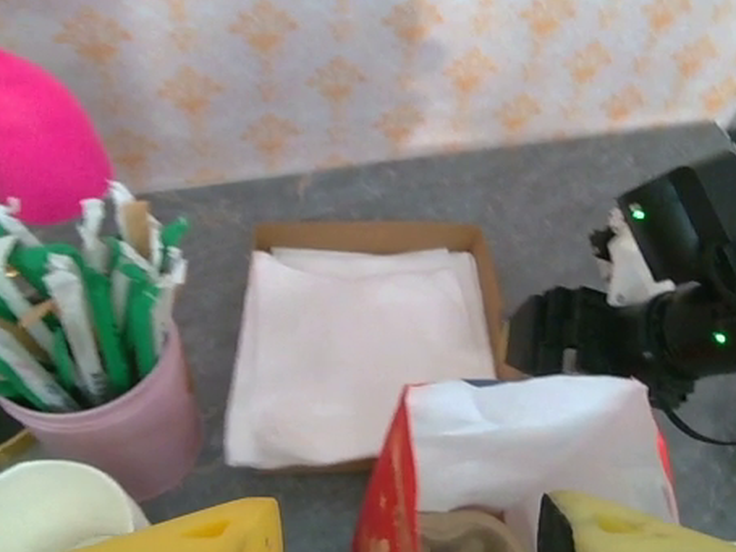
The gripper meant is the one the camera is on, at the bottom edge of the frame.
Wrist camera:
Question: Does reaching the pink cup at (143,436) mean moving the hand left or right?
Answer: Easy: left.

Question: Give the distance from the end effector fingertips to the white paper cup at (42,509). Round it.
Answer: Approximately 13 inches.

Question: how far forward must the claw go to be level with the pink cup at (143,436)
Round it.
Answer: About 10 inches.

